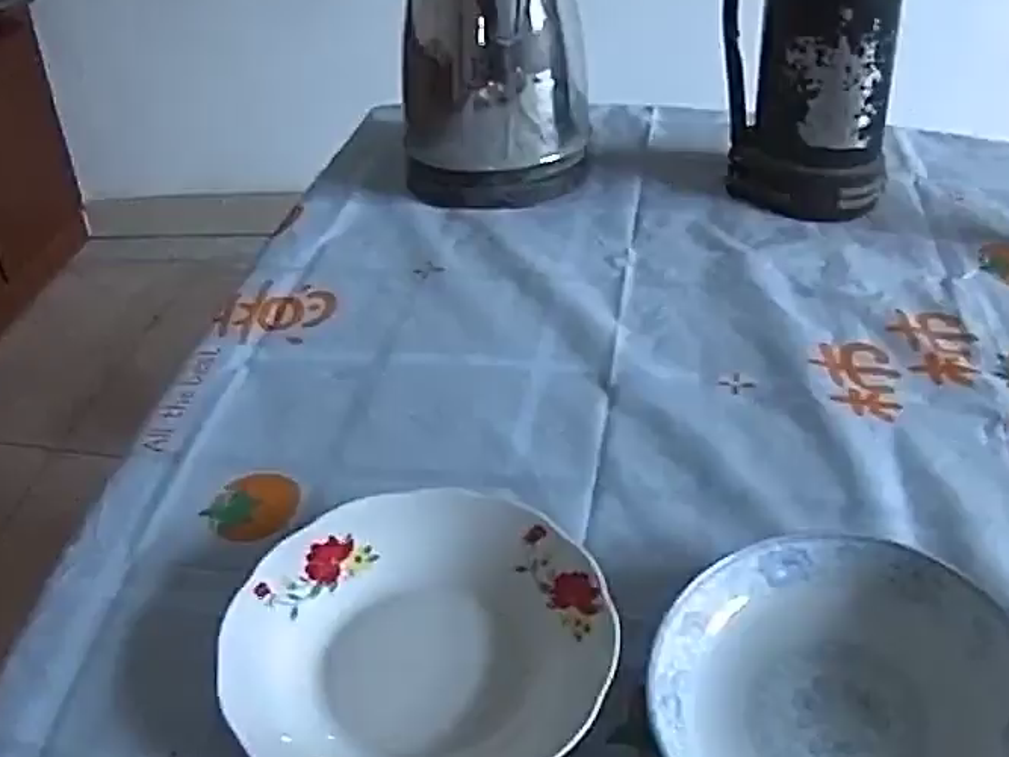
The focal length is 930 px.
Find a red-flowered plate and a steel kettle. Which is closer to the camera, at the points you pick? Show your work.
Red-flowered plate: at (404, 665), depth ≈ 41.6 cm
Steel kettle: at (487, 37), depth ≈ 63.6 cm
Compare the depths: 41.6 < 63.6
Answer: red-flowered plate
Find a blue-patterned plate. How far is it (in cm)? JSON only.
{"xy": [841, 700], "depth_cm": 40.0}
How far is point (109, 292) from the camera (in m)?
2.137
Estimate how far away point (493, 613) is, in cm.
43.5
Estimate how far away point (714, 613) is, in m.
0.417
